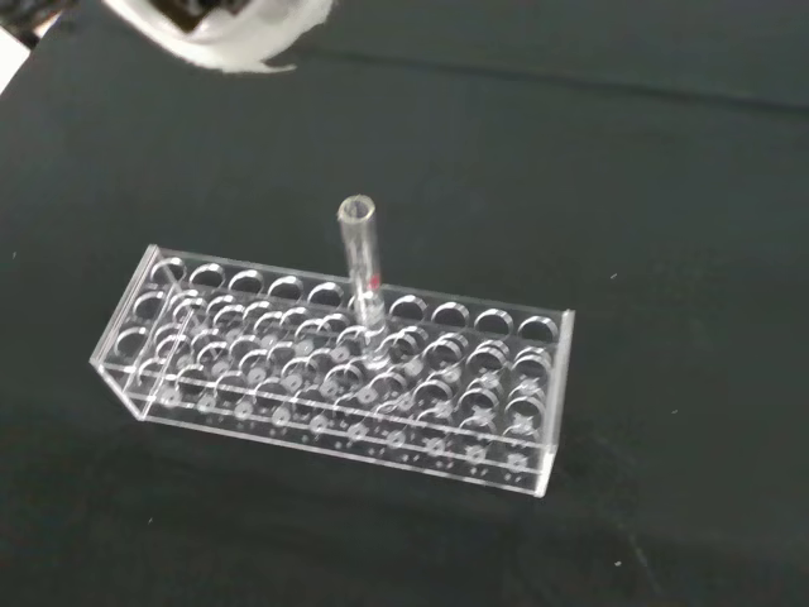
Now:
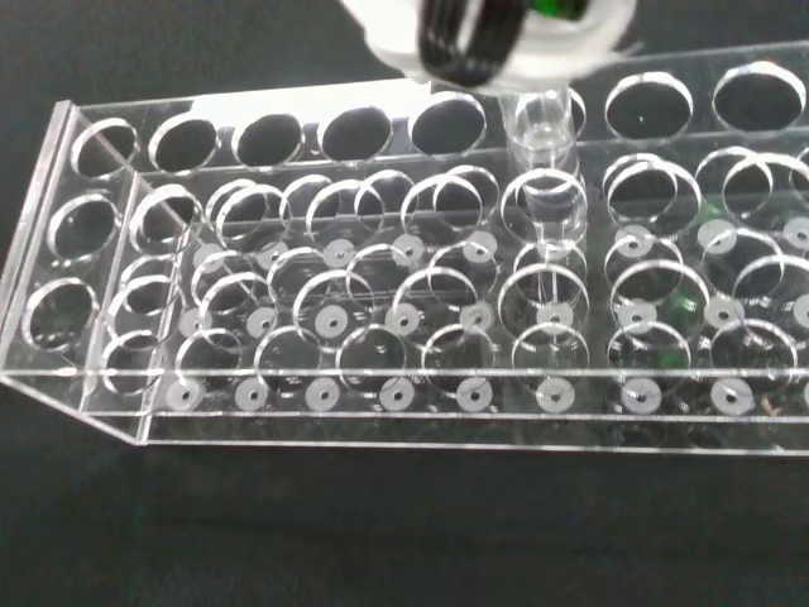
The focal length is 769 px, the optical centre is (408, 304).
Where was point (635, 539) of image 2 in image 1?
[372, 504]
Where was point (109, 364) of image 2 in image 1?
[144, 370]
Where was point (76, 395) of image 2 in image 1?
[123, 383]
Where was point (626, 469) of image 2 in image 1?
[378, 472]
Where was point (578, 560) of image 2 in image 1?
[344, 509]
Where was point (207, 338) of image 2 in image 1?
[194, 369]
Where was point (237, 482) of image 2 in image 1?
[189, 445]
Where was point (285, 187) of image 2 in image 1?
[247, 306]
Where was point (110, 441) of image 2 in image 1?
[127, 415]
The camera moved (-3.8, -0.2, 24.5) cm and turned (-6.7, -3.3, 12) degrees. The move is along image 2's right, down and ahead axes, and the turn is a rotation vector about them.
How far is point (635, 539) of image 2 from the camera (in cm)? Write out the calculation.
Match in image 1: (372, 504)
Lens distortion: small
Without the rotation = (372, 504) rotated by (6.7, 3.3, -12) degrees = (449, 410)
Parallax in x = 449 - 635 = -186 px
Pixels from centre = 449 - 408 = 41 px
Depth = (focal length · move right - pixels from centre · move ahead) / parallax = (769 · (-3.8) - 41 · 24.5) / (-186) = (-2922.2 - 1004.5) / (-186) = -3926.7 / (-186) = 21.1 cm
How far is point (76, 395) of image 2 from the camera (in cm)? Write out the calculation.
Match in image 1: (123, 383)
Lens distortion: small
Without the rotation = (123, 383) rotated by (6.7, 3.3, -12) degrees = (187, 344)
Parallax in x = 187 - 76 = 111 px
Pixels from centre = 187 - 408 = -221 px
Depth = (focal length · move right - pixels from centre · move ahead) / parallax = (769 · (-3.8) - (-221) · 24.5) / 111 = (-2922.2 - (-5414.5)) / 111 = 2492.3 / 111 = 22.5 cm
